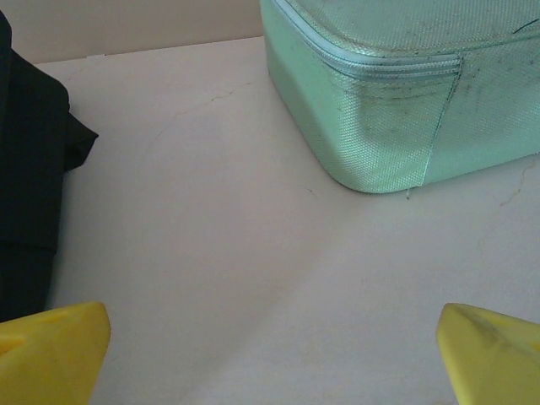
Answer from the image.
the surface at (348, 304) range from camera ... 166 millimetres.
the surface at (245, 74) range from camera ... 327 millimetres.
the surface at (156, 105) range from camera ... 308 millimetres.
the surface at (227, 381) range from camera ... 148 millimetres.
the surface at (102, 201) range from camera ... 230 millimetres.
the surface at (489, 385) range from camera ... 73 millimetres.
